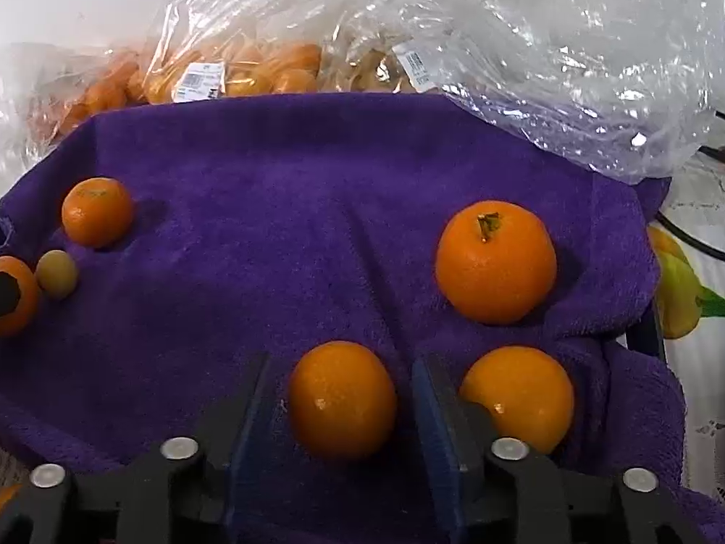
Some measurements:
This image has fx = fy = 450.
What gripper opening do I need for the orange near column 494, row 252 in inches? 1.6 inches
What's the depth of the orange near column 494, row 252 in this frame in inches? 5.3 inches
